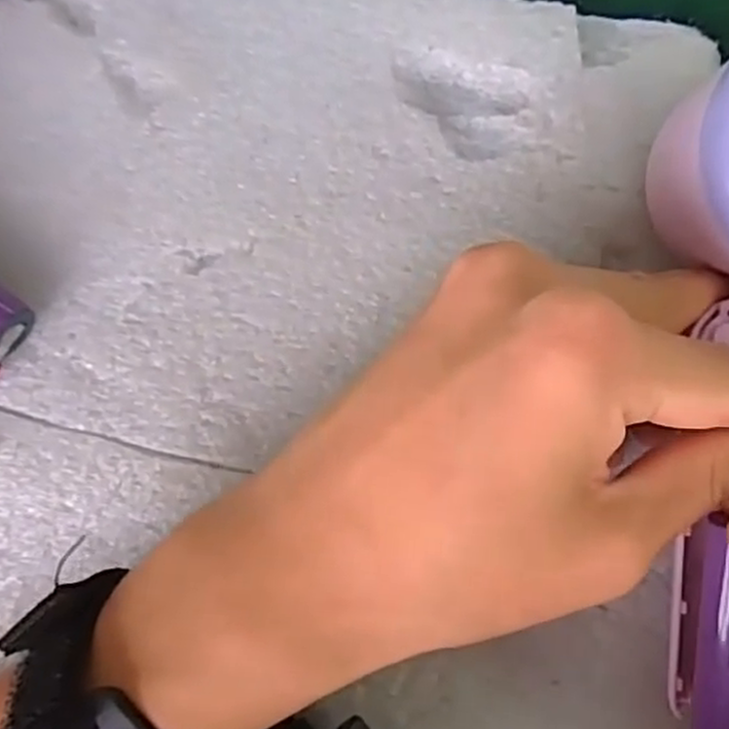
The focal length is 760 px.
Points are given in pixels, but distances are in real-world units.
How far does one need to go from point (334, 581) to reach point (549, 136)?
13.9 cm

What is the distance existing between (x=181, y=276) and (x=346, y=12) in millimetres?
89

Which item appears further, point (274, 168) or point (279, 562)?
point (274, 168)

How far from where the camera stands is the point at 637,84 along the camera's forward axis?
0.698ft

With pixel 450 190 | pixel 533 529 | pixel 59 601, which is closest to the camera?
pixel 533 529

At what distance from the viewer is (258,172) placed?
22.8cm

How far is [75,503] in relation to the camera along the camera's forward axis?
0.224 metres

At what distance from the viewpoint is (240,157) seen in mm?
228

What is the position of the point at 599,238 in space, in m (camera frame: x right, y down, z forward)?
(0.067, -0.035, 0.212)

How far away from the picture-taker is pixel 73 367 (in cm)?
22.9

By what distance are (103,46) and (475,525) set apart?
18.1cm

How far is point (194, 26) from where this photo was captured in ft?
0.767

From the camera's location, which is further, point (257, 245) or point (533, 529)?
point (257, 245)

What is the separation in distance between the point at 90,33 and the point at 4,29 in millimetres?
27

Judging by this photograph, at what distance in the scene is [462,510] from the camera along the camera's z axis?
139mm

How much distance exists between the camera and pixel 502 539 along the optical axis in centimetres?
14.1

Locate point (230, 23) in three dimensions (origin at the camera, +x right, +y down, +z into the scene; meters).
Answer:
(-0.037, -0.096, 0.232)

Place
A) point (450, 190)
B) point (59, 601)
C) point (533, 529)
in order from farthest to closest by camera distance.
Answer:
point (450, 190) > point (59, 601) > point (533, 529)

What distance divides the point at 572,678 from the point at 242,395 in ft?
0.399

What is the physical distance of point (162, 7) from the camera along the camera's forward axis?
23.6cm

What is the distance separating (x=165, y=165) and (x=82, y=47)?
0.043 metres

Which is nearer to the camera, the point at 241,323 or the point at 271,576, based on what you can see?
the point at 271,576

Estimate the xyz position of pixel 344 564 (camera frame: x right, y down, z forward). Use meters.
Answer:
(-0.003, 0.039, 0.148)
